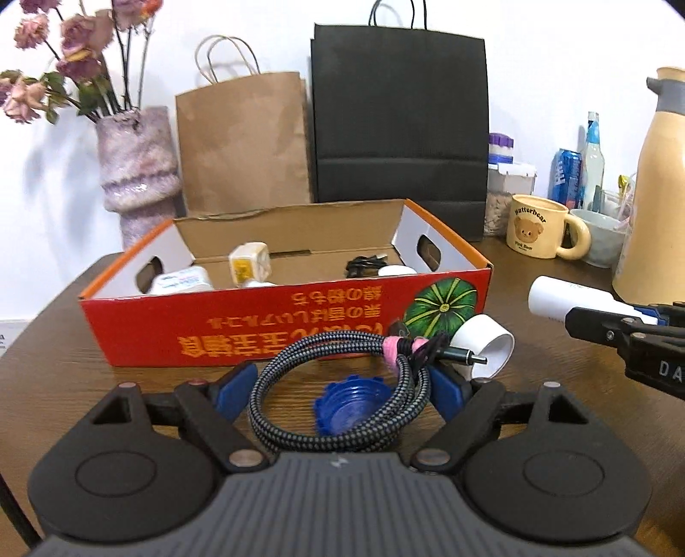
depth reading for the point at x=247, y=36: 38.9 centimeters.
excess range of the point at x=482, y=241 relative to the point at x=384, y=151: 6.5 centimeters.
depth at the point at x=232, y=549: 3.4 centimeters.
